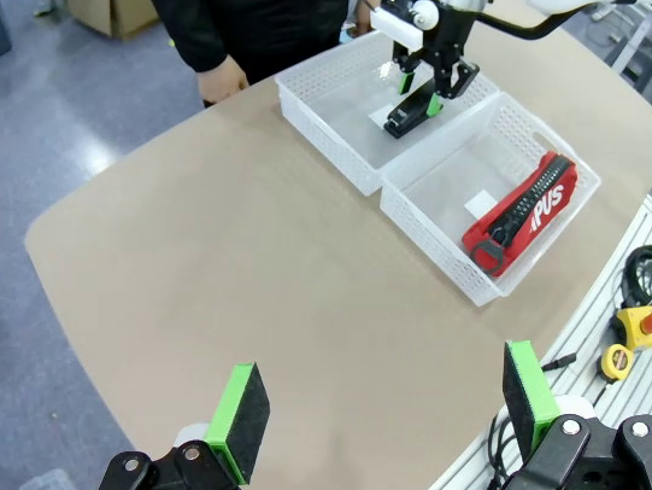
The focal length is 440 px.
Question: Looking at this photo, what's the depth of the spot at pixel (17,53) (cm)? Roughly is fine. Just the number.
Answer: 198

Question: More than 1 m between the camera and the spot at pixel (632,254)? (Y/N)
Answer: N

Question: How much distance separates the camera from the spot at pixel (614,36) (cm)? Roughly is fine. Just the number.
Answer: 251

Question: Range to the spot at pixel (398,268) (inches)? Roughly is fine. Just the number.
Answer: 22

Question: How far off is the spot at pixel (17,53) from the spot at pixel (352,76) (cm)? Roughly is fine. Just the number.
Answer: 246

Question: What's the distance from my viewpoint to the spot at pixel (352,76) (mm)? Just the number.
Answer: 692

